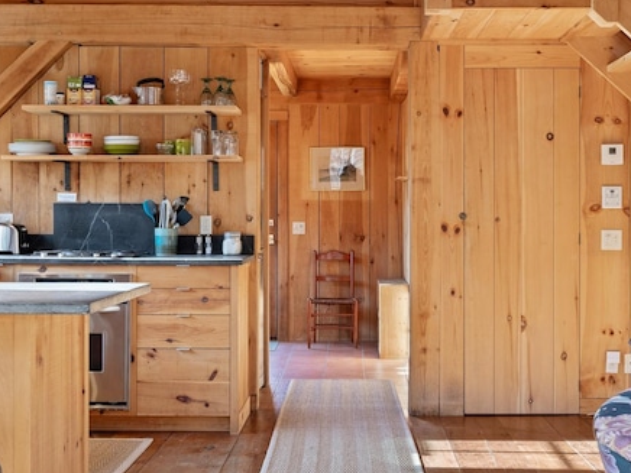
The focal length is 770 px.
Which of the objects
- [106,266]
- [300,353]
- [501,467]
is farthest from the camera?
[300,353]

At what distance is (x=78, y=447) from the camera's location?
2.49 m

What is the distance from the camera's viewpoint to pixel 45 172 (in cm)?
479

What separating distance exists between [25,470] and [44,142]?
2881 millimetres

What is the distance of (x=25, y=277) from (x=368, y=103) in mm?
4180

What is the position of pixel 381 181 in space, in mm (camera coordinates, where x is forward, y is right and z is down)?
(7516, 645, -537)

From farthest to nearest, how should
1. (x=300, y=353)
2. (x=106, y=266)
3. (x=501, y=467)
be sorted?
(x=300, y=353) → (x=106, y=266) → (x=501, y=467)

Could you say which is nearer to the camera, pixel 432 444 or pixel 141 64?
pixel 432 444

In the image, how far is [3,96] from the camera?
464 cm

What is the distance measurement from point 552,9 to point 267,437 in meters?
2.62

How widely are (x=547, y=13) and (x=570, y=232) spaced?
1297 millimetres

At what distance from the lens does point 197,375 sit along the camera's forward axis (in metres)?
4.16

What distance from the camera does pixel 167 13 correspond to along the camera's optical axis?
4.63 m

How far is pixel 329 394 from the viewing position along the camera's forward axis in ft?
16.6

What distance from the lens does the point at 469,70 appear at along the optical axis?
4518 millimetres

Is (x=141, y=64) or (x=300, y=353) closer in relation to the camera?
(x=141, y=64)

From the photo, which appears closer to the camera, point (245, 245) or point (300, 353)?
point (245, 245)

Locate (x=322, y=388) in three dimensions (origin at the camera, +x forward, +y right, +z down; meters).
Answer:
(5.24, 0.05, 1.04)

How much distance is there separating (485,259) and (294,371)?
207cm

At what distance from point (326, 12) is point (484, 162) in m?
1.30

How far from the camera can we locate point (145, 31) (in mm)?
4630

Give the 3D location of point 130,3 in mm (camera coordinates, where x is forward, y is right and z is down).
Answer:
(4725, -1109, -1402)

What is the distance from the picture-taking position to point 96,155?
4.59 meters
